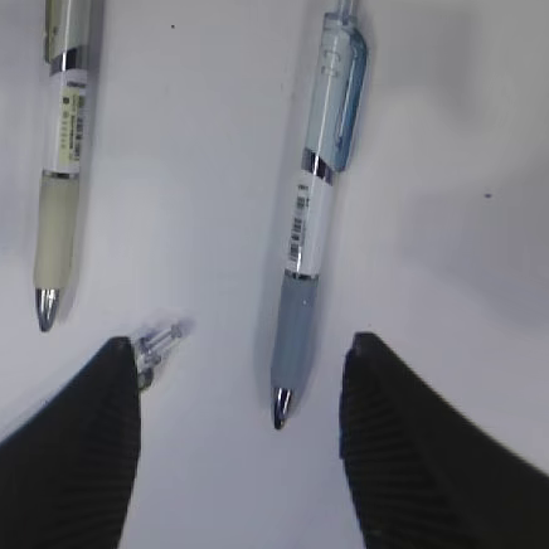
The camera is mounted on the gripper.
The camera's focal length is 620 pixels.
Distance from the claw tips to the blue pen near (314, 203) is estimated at 9cm.
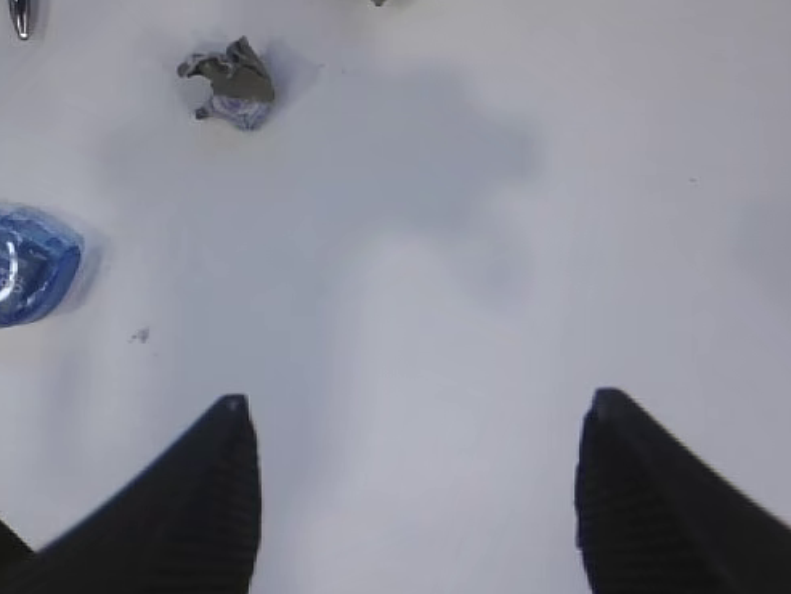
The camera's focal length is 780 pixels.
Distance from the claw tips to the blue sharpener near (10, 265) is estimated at 22cm.
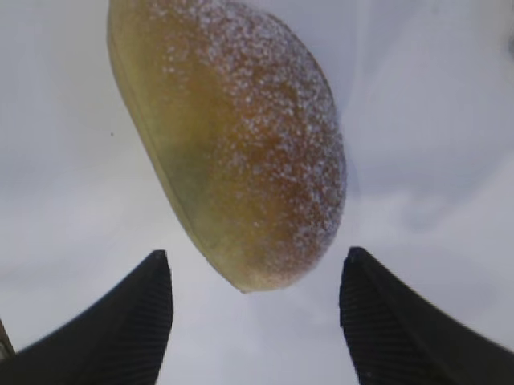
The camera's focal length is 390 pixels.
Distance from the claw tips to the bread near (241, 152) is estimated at 4cm.
